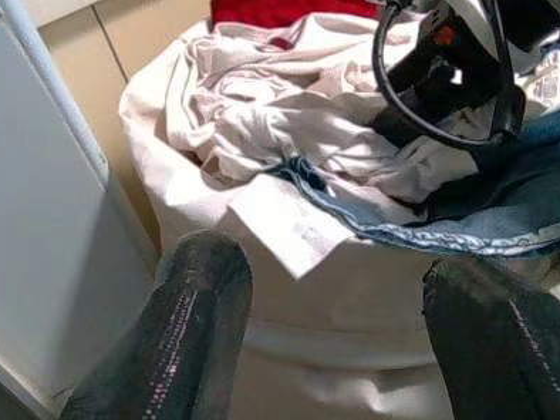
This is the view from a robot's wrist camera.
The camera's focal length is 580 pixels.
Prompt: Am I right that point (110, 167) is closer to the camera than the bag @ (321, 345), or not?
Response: No.

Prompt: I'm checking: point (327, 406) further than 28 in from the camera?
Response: No.

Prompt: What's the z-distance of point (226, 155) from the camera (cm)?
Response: About 34.6 cm.

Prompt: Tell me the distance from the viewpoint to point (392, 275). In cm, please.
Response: About 28.9 cm.

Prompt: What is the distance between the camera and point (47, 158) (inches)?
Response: About 13.2 in.

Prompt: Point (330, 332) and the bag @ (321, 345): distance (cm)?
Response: About 1.2 cm.

